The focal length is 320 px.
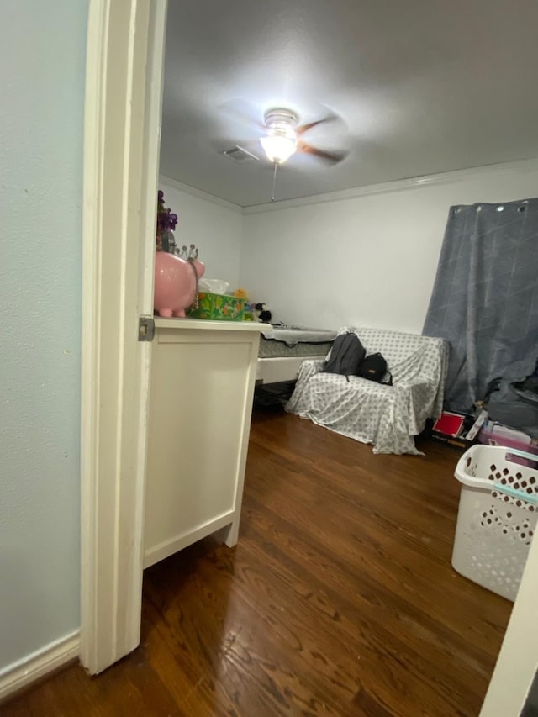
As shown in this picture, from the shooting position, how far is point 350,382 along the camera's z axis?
2789 millimetres

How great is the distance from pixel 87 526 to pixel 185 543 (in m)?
0.46

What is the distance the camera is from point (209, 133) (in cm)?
261

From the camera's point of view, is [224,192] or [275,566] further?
[224,192]

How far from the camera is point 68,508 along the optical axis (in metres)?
0.78

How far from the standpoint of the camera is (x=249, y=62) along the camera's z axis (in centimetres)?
178

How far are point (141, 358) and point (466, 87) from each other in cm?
235

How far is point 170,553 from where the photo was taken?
107 cm

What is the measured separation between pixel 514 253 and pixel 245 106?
2.32 m

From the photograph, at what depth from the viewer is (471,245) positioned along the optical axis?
2719mm

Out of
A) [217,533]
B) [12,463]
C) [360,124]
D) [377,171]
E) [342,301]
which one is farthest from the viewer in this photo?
[342,301]

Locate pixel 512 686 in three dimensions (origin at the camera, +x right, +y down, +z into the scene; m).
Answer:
(0.36, 0.49, 0.48)

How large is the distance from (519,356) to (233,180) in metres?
3.29

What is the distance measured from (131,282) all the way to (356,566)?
1344 mm

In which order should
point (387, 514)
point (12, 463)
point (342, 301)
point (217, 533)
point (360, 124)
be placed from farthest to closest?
1. point (342, 301)
2. point (360, 124)
3. point (387, 514)
4. point (217, 533)
5. point (12, 463)

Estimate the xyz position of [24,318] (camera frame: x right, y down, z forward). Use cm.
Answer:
(-50, -8, 65)

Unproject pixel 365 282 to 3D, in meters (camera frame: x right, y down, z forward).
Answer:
(1.05, -0.82, 3.48)

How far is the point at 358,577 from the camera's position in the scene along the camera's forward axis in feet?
4.07

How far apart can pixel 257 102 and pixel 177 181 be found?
1.97 meters

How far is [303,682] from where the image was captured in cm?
86

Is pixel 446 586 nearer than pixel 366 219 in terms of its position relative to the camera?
Yes

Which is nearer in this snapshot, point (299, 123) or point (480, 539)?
point (480, 539)

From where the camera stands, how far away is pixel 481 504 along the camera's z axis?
1222 millimetres
